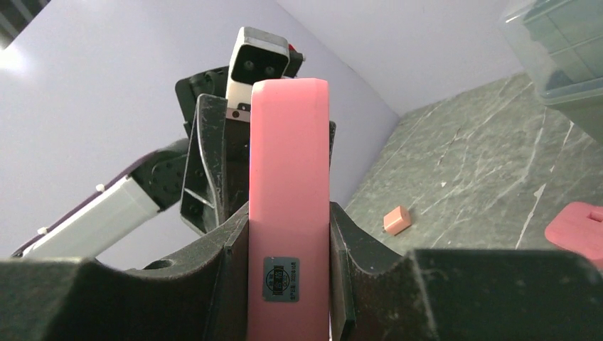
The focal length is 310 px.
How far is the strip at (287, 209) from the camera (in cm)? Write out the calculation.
Real size ≈ 2.9 cm
Endpoints: (249, 209), (328, 209)
Size in pixels = 328 - 249 = 79 px
Depth = focal length * real size / size in pixels = 310 * 2.9 / 79 = 11.4 cm
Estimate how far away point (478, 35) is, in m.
0.588
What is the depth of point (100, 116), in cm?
70.4
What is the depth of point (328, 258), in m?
0.111
